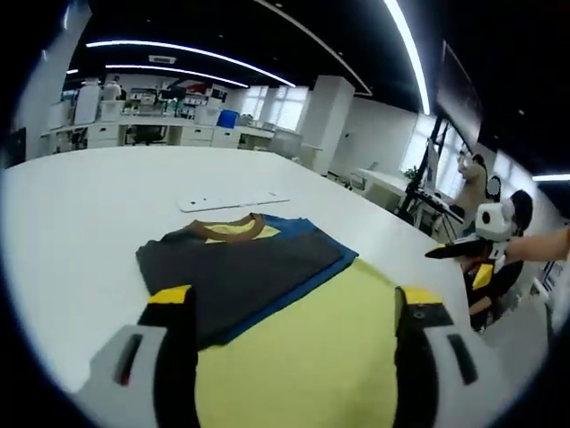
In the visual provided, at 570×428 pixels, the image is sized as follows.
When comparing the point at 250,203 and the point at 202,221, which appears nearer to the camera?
the point at 202,221

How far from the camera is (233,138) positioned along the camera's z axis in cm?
226.1

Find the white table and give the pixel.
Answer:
(78, 233)

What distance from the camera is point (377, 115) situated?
4084mm

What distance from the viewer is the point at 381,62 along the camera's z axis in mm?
2338

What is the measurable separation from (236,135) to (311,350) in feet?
8.220

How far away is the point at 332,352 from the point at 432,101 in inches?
189.16

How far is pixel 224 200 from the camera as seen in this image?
41.3cm

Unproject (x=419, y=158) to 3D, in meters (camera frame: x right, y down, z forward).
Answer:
(3.238, -1.330, 3.597)

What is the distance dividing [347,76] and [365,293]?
15.826ft

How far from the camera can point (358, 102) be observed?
14.172 ft

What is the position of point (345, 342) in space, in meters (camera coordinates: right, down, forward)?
(0.069, 0.150, 0.177)

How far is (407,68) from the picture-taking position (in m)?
2.114

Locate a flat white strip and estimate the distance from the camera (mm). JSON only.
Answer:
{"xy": [232, 200], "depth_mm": 424}

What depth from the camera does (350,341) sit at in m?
0.179

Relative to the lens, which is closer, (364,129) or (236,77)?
(364,129)

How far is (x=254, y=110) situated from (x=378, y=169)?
179.38 inches

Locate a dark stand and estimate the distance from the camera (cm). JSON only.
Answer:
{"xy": [415, 186], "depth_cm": 77.9}

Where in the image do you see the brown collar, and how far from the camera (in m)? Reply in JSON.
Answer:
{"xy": [232, 227], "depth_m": 0.320}

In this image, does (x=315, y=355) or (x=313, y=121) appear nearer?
(x=315, y=355)

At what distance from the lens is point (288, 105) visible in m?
5.282
